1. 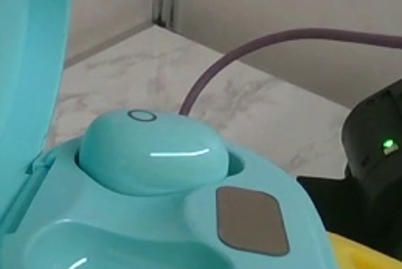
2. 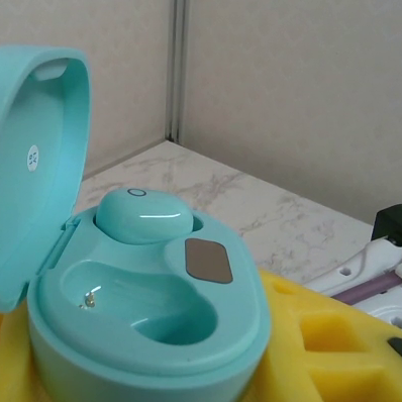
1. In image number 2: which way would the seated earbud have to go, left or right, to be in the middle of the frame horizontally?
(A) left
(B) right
B
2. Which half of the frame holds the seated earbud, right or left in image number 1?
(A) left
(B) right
A
